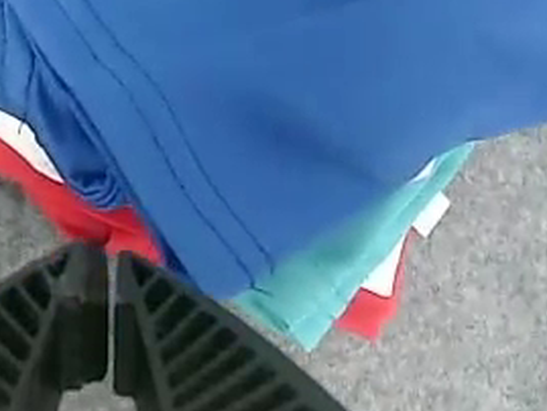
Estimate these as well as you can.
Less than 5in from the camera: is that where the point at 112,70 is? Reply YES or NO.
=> NO
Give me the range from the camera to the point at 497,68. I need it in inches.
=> Around 9.5in
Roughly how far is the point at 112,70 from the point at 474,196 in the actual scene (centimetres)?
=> Around 17.9cm
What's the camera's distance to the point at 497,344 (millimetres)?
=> Around 359mm
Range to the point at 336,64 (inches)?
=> Around 9.2in
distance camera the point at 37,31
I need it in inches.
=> Around 8.5in
